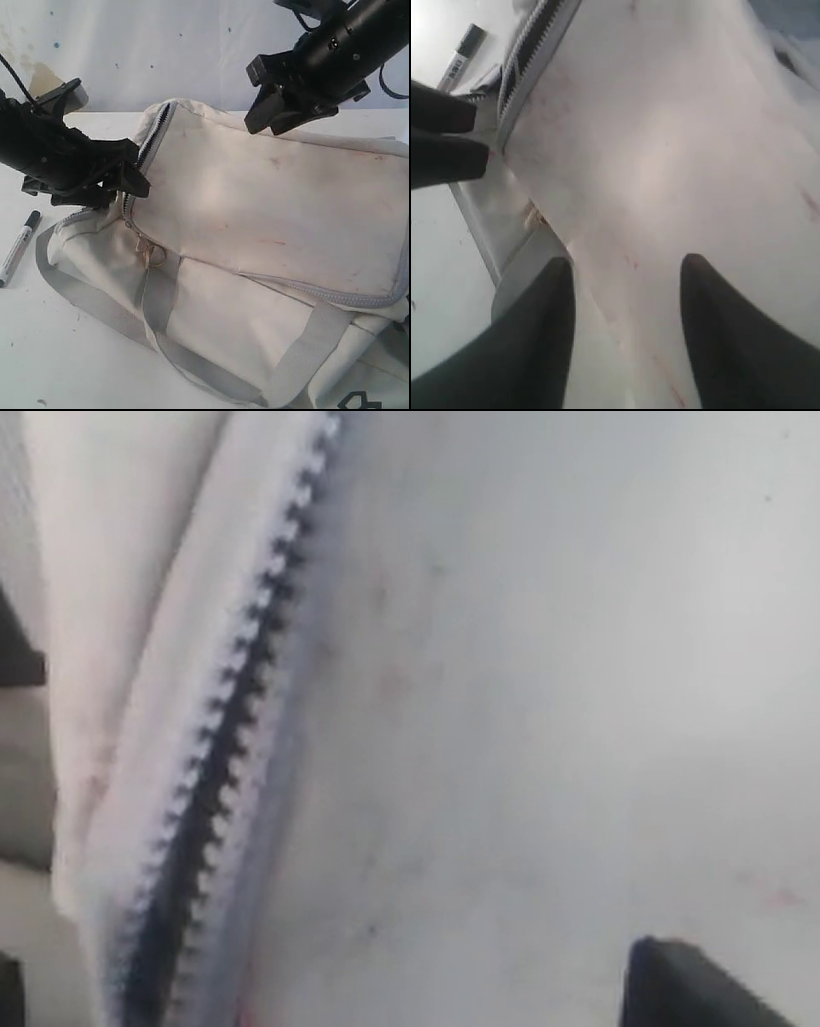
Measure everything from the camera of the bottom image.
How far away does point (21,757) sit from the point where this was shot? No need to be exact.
approximately 182 mm

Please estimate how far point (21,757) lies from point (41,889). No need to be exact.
approximately 21 mm

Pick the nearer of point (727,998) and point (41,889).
point (727,998)

